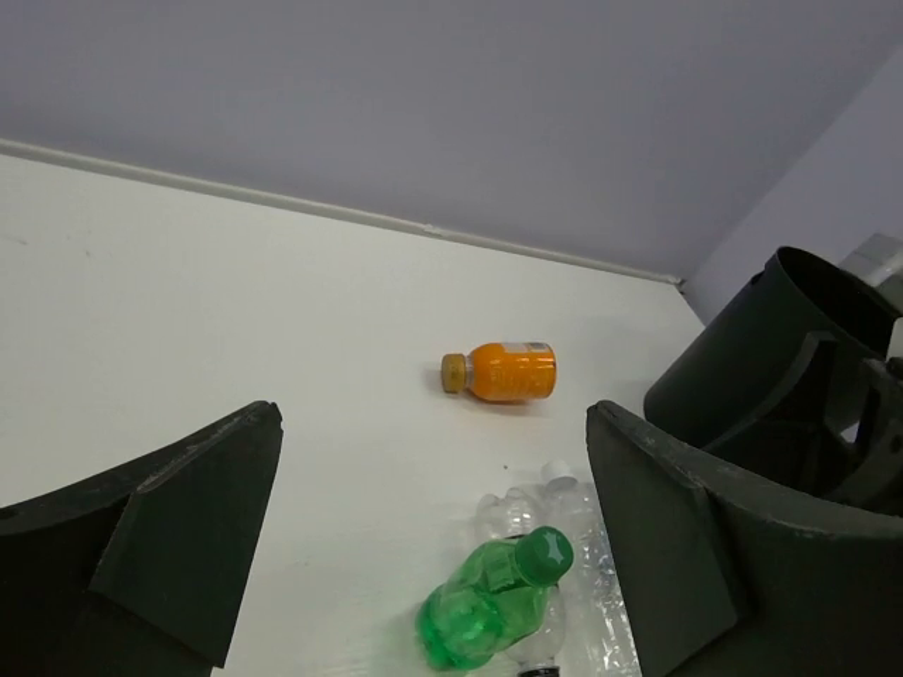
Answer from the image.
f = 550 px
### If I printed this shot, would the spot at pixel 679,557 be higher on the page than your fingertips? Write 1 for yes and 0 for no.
0.

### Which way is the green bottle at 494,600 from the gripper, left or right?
Pretty sure it's right.

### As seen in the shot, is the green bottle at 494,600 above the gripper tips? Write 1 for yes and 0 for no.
0.

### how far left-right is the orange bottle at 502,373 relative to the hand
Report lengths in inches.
Approximately 2.2 inches right.

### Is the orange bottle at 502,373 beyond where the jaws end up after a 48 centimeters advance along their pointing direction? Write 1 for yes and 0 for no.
0

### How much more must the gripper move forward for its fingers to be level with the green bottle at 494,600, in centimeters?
Something like 1.4 centimeters.

